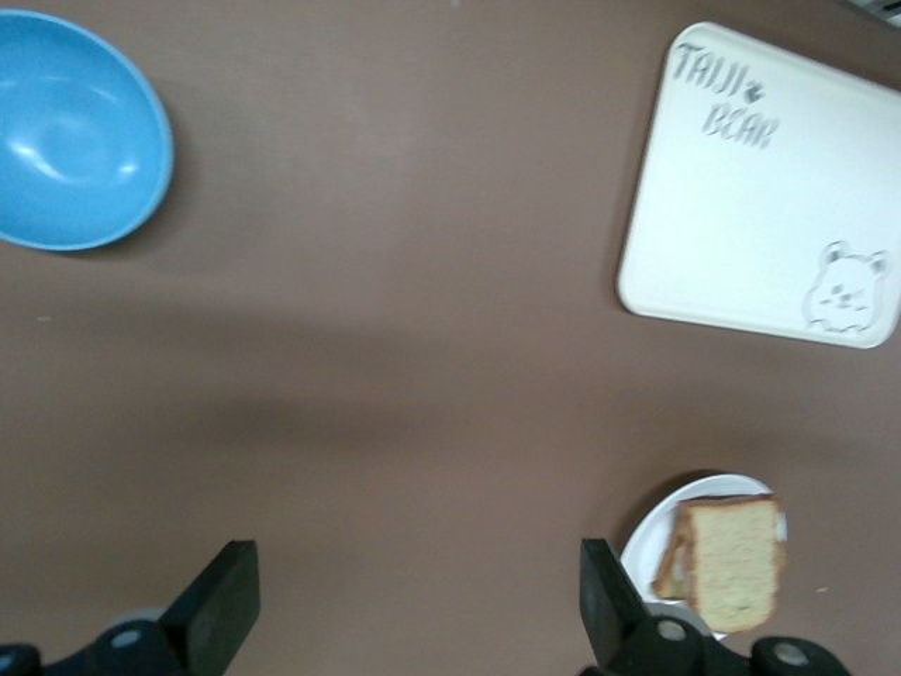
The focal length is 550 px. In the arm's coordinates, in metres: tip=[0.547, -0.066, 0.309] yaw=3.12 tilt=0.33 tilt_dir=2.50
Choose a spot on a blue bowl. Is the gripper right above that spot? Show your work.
Blue bowl: at (86, 134)
Going straight down, the gripper lands at: (342, 323)
Offset right in the image ~ -0.159 m
Offset up in the image ~ 0.146 m
Image right, in the arm's axes = (cos(yaw), sin(yaw)) = (cos(3.12), sin(3.12)) = (-1.000, 0.022)
Image up, in the arm's axes = (-sin(yaw), cos(yaw)) = (-0.022, -1.000)
Move = offset right * image right + offset up * image up = -0.159 * (-1.000, 0.022) + 0.146 * (-0.022, -1.000) = (0.156, -0.149) m
Goal = tip + move = (0.547, -0.066) + (0.156, -0.149) = (0.703, -0.215) m
Length of the move = sqrt(0.156**2 + (-0.149)**2) = 0.216 m
Lined up (within 0.02 m)? 0.216 >= 0.02, so no
